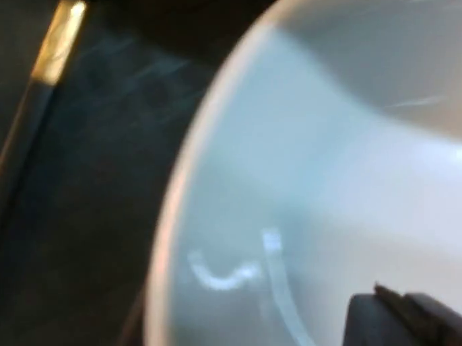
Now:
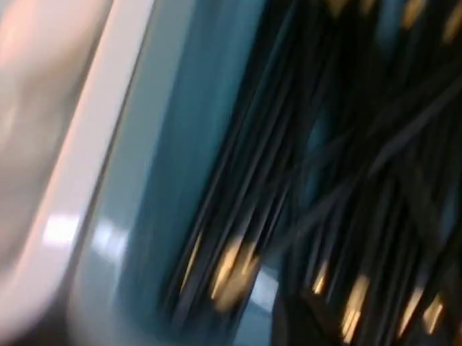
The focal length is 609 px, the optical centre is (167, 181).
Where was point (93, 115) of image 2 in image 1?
out of view
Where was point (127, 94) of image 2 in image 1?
out of view
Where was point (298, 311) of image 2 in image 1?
on the gripper
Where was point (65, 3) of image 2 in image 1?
out of view
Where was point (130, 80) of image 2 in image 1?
out of view
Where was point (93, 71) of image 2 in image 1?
out of view
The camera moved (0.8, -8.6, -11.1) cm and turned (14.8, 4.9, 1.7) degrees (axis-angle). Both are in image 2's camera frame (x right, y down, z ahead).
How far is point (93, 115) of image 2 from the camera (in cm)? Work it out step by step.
Match in image 1: out of view, so can't triangulate
Depth by eye ≈ 19.3 cm
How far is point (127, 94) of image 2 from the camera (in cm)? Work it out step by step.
Match in image 1: out of view, so can't triangulate
Depth by eye ≈ 19.7 cm
